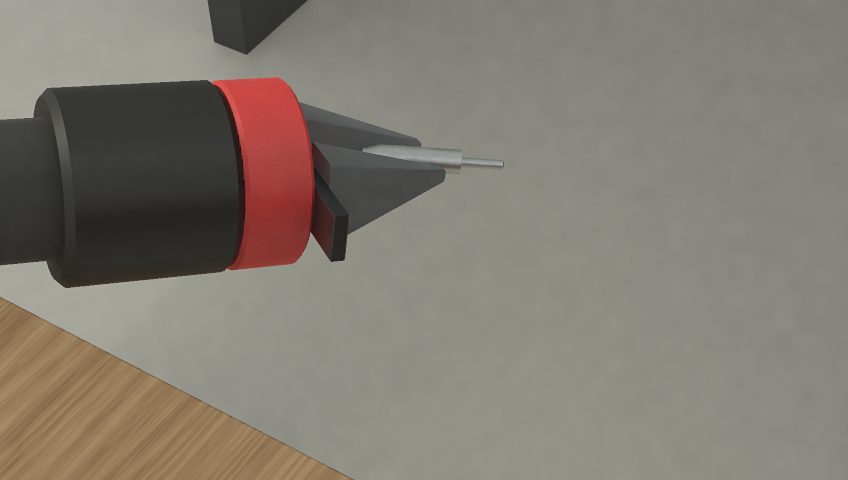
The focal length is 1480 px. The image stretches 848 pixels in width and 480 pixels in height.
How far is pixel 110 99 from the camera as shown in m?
0.52

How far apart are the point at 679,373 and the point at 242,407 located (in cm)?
63.5

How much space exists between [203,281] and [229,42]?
579mm

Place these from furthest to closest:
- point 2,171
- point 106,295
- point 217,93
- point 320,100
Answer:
point 320,100
point 106,295
point 217,93
point 2,171

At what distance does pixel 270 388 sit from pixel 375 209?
161.1 centimetres

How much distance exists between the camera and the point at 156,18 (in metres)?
2.78

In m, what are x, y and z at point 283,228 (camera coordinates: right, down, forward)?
(-0.052, -0.004, 0.541)

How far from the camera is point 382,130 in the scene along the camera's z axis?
598 millimetres

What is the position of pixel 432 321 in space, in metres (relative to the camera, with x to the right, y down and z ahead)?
(0.013, 0.123, 2.230)

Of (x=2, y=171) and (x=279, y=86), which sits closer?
(x=2, y=171)

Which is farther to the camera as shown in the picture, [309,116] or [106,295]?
[106,295]

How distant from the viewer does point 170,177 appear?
1.696 feet

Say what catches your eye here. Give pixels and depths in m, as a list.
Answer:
- plug [434,157]: 0.590 m

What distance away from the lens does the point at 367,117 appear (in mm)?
2563

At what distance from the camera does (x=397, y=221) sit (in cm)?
238.2

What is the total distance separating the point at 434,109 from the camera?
257.4 cm

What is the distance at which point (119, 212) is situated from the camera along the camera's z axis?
1.679 feet

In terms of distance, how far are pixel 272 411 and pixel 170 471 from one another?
123.0 centimetres
